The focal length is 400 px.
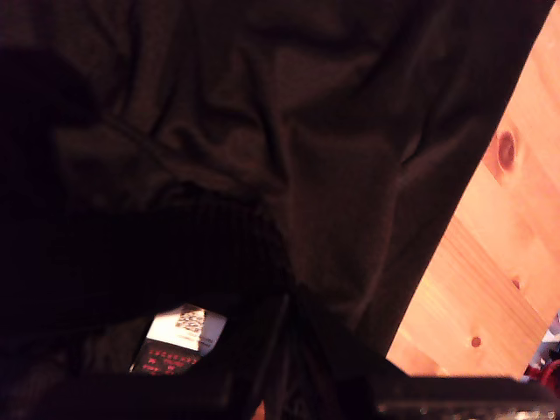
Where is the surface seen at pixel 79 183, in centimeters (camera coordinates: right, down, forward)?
(-10.5, -1.4, 20.5)

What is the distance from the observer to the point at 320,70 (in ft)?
0.826

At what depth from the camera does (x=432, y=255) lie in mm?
308

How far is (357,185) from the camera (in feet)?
0.910

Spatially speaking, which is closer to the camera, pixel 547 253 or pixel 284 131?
pixel 284 131

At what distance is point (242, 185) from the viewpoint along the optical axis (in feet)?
0.787

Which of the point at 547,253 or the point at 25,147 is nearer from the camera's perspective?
the point at 25,147

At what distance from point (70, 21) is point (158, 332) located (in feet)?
0.534

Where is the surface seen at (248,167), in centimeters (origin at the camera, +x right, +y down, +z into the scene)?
(-2.2, -2.6, 24.1)

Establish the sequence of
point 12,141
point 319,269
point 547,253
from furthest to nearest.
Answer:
point 547,253, point 319,269, point 12,141

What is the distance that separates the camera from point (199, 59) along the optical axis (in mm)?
222

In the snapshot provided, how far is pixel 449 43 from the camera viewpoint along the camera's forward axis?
11.75 inches

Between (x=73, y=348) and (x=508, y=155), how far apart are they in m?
0.346

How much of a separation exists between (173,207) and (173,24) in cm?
9.7

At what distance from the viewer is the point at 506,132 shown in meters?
0.334

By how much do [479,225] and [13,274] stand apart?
32.0 cm

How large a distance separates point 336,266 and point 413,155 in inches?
3.98

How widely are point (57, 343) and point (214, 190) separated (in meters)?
0.112

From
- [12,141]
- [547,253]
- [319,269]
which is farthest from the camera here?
[547,253]

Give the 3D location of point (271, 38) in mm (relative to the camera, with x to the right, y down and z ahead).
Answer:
(-8, -101, 235)

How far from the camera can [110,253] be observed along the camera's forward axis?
8.07 inches

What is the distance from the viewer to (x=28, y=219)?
0.642ft

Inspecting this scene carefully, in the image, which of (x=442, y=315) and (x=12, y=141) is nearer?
(x=12, y=141)
